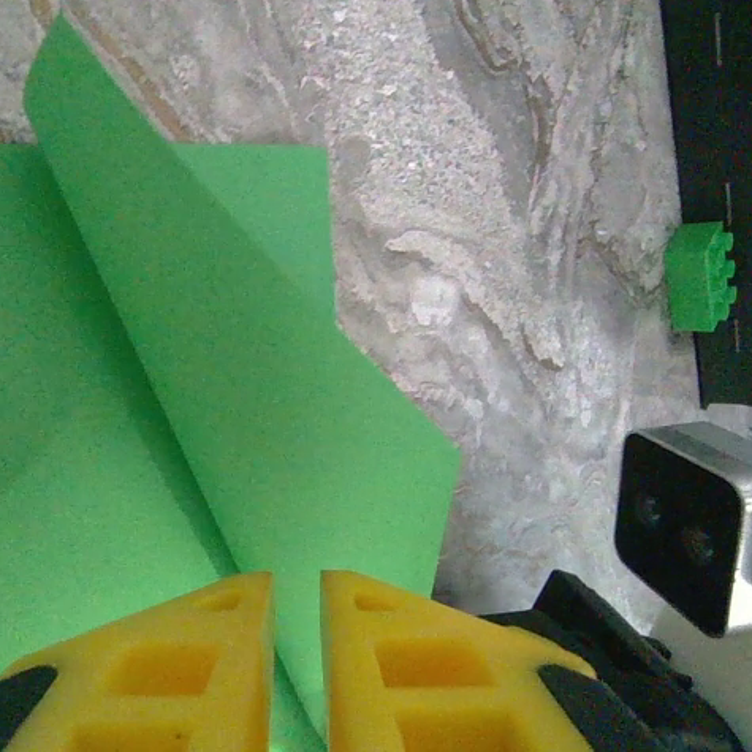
Compute the real length of the tiny green block. Give it in mm. A rough figure will do. Don't use digits.
fifty-six millimetres
If you stretched a string from the green sheet @ column 117, row 407 straight to the tiny green block @ column 698, row 268, how long would it be (mm)? A rough figure will do. Don't use digits.
three hundred fourteen millimetres
Which one is closer up, the green sheet @ column 117, row 407 or the tiny green block?
the green sheet
